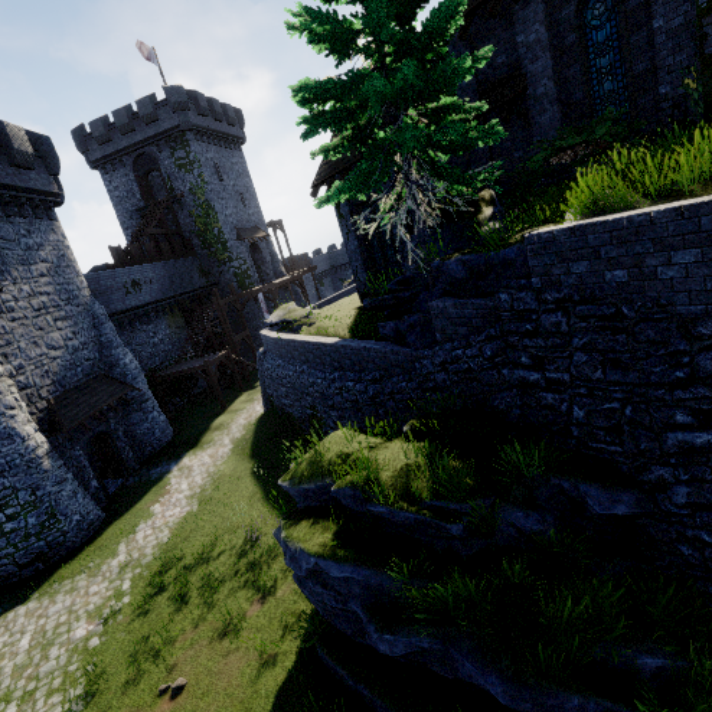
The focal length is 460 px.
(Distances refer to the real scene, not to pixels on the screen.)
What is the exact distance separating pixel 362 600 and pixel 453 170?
30.4 ft

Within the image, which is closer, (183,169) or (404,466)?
(404,466)

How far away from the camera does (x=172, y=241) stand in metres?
38.6

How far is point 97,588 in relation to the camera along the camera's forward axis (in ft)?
47.4

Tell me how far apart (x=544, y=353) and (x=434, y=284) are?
4.40m

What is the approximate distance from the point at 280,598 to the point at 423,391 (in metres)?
6.46

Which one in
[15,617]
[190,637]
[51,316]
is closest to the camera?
[190,637]

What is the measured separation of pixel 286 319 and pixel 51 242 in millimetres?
11995

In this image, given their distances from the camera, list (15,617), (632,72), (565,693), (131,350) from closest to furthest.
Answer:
(565,693) < (632,72) < (15,617) < (131,350)

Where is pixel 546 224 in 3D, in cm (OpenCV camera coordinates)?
(397, -273, 966)

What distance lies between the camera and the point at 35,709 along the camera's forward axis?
1042 centimetres

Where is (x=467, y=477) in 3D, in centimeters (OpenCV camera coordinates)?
(198, 217, 811)

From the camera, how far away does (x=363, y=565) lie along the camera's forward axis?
7.90 m

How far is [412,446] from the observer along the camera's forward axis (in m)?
8.95

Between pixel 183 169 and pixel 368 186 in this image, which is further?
pixel 183 169

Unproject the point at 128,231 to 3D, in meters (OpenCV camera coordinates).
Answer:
(-21.02, -11.48, 43.00)

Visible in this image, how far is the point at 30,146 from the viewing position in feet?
71.1

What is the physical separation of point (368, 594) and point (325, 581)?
105 centimetres

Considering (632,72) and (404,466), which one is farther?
(632,72)

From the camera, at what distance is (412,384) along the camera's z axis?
12134mm

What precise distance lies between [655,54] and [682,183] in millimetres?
7627

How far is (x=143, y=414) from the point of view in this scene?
25495 millimetres

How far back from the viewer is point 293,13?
32.1ft
